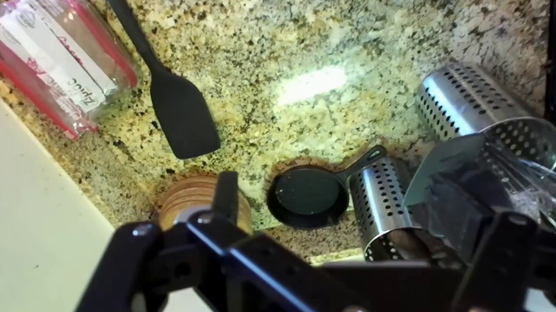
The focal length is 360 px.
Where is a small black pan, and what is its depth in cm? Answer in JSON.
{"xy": [308, 194], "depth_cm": 71.1}
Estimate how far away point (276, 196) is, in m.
0.728
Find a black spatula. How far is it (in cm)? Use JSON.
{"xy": [179, 104], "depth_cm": 61.5}
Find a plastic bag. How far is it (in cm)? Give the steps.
Location: (41, 35)
Opposite edges: (15, 85), (90, 5)
Size in the image = sqrt((90 - 15)^2 + (85 - 5)^2) = 110 px
Actual size ≈ 16.0 cm
Depth = focal length * actual size / size in the image = 360 * 16.0 / 110 = 52.4 cm
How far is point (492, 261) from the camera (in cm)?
8.9
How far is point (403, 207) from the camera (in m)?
0.540
